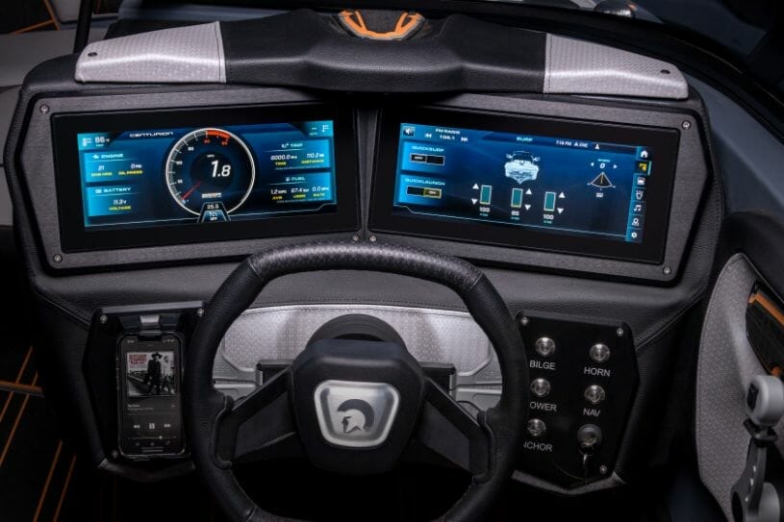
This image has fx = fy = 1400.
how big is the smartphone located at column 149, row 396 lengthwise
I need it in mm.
Roughly 141 mm.
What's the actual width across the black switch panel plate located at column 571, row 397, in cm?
12.0 cm
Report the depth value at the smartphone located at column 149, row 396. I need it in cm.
Around 164.9 cm.
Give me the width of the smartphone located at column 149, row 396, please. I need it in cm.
7.3 cm or so.
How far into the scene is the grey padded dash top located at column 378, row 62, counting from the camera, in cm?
158.2 cm, roughly.
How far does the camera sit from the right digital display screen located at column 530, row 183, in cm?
I'd say 162.6 cm.
